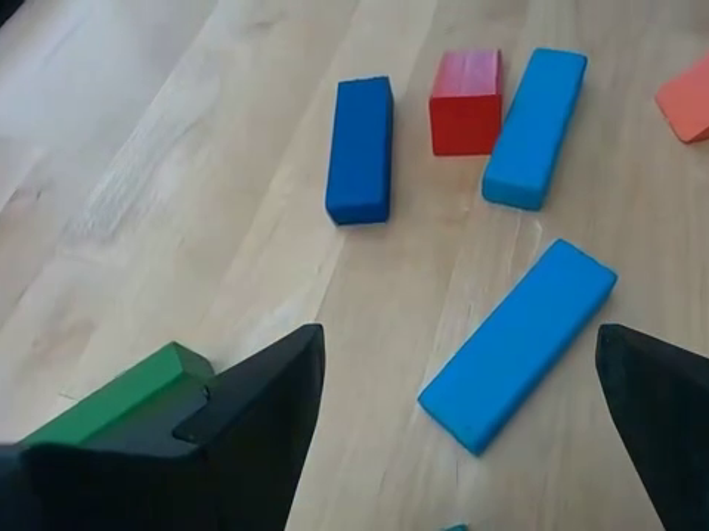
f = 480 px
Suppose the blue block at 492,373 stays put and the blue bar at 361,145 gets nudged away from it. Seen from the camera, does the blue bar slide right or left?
Left.
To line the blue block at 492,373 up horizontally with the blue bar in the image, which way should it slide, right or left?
Left.
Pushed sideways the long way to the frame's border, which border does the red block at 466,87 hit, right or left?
Left.
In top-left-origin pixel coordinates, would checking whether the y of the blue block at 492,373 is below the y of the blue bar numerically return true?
No.
